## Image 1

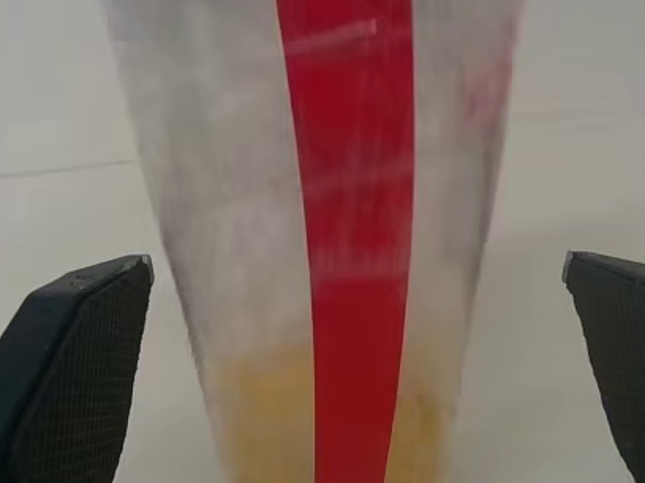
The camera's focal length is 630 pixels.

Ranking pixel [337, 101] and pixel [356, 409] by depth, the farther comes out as pixel [356, 409].
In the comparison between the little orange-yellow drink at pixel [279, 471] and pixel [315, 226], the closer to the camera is pixel [315, 226].
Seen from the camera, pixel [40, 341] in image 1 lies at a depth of 6.8 cm.
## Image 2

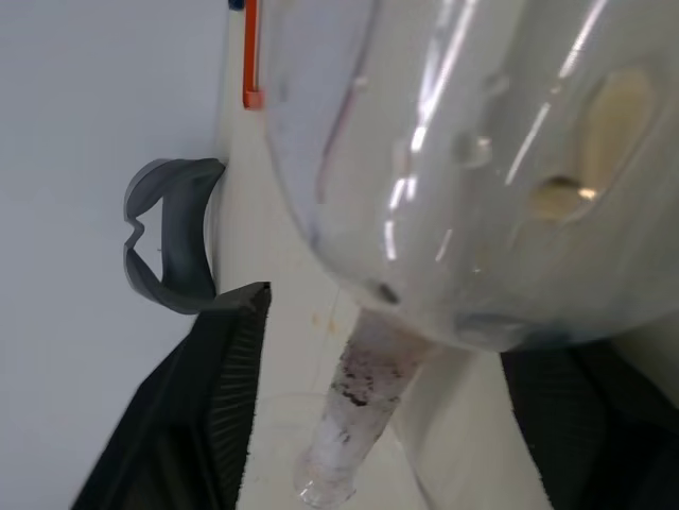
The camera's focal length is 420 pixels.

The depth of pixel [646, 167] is 6.7 cm.
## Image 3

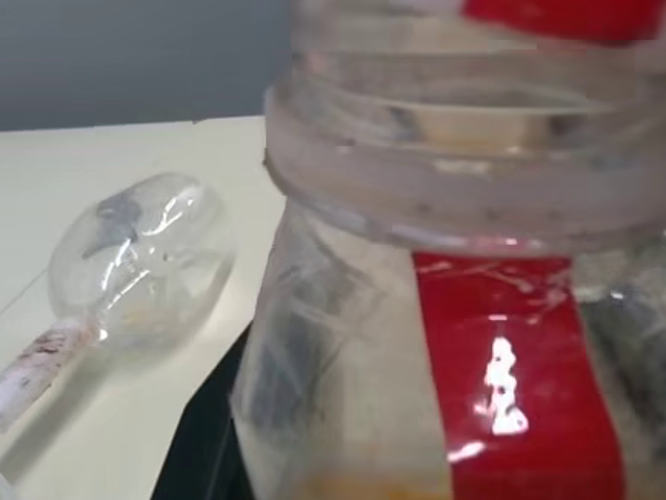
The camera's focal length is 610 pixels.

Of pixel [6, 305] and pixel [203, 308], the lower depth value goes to pixel [203, 308].
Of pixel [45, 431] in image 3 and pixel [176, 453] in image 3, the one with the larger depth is pixel [45, 431] in image 3.
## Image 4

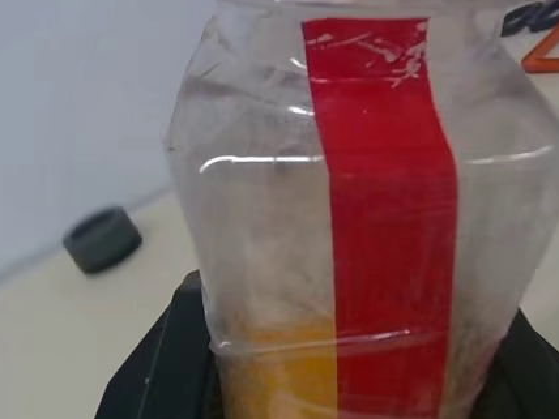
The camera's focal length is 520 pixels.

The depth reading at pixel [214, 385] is 6.3 cm.
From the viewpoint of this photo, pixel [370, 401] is 6.2 cm away.
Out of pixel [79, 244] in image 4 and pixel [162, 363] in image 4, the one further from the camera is pixel [79, 244] in image 4.
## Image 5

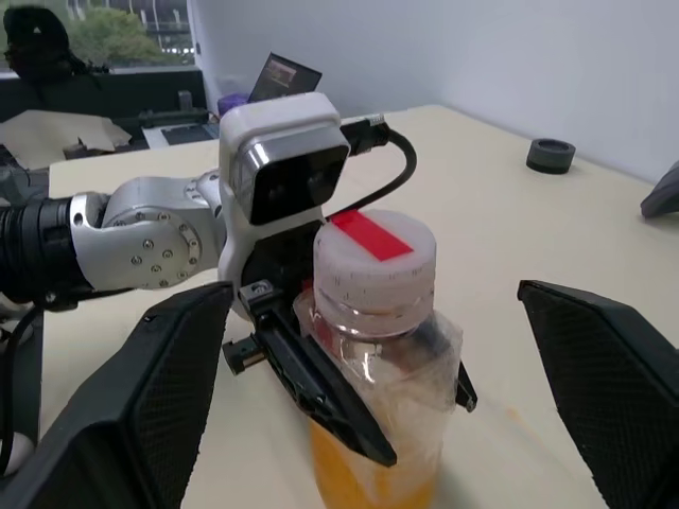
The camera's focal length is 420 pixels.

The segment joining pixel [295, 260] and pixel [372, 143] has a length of 6.3 cm.
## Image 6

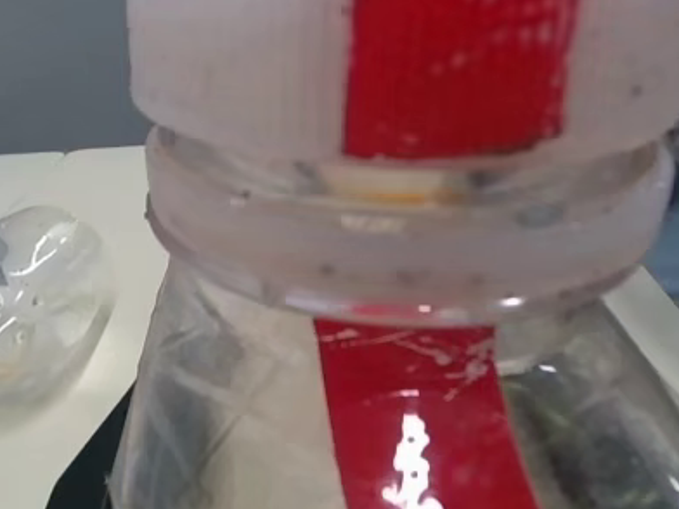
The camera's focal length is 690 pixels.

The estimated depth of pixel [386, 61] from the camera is 5.4 cm.
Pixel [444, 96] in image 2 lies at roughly 8.8 cm from the camera.
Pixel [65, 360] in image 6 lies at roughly 29.4 cm from the camera.
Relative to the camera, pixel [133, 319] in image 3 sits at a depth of 29.0 cm.
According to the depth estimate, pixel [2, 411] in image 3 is 22.8 cm from the camera.
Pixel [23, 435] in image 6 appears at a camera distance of 27.9 cm.
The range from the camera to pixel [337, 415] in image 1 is 10.5 cm.
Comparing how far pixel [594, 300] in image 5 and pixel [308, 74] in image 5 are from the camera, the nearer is pixel [594, 300] in image 5.
